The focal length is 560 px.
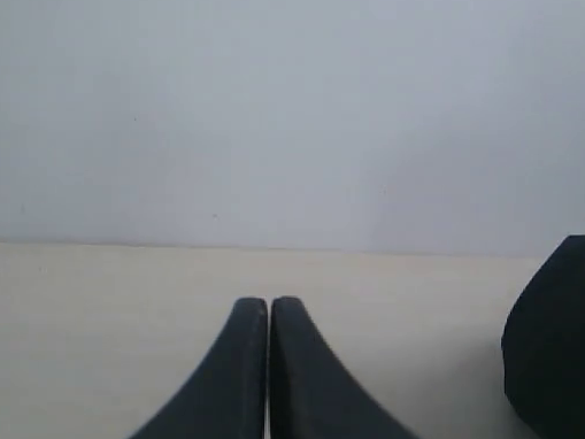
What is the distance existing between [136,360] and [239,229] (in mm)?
240

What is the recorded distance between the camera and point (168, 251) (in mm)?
739

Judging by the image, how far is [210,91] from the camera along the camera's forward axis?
2.122ft

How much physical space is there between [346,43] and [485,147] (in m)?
0.201

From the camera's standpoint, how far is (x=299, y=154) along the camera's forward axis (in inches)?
26.56

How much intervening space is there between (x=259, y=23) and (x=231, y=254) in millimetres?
291

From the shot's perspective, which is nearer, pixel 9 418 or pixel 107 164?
pixel 9 418

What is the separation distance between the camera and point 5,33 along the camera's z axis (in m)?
0.629

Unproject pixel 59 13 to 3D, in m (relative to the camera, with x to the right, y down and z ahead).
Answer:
(-0.262, -0.232, 0.616)

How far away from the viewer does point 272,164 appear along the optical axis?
682 mm

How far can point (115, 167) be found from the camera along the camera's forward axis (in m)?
0.694

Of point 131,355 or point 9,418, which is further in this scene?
point 131,355

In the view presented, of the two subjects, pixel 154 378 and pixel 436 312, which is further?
pixel 436 312

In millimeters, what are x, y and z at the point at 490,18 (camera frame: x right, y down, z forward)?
(208, -211, 598)

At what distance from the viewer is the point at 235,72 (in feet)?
2.087

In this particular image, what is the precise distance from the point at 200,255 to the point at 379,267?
22.6cm

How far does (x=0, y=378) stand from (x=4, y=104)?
338mm

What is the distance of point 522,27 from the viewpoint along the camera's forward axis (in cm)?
60.0

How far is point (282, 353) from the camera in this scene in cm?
9.5

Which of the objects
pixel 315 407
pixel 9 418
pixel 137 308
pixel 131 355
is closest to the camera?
pixel 315 407

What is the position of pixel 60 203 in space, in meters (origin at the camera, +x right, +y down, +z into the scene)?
(-0.298, -0.020, 0.719)

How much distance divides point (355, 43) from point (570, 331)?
0.371 m

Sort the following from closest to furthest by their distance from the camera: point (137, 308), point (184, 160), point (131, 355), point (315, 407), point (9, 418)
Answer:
point (315, 407), point (9, 418), point (131, 355), point (137, 308), point (184, 160)
